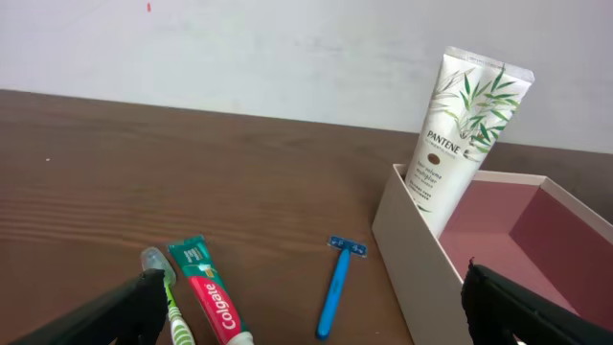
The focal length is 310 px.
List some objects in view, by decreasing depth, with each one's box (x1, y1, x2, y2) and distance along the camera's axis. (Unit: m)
1. white box: [373, 165, 613, 345], 0.363 m
2. blue razor: [316, 236, 367, 340], 0.332 m
3. Colgate toothpaste tube: [169, 236, 254, 345], 0.282 m
4. green white toothbrush: [141, 247, 195, 345], 0.261 m
5. white Pantene tube: [405, 47, 534, 238], 0.235 m

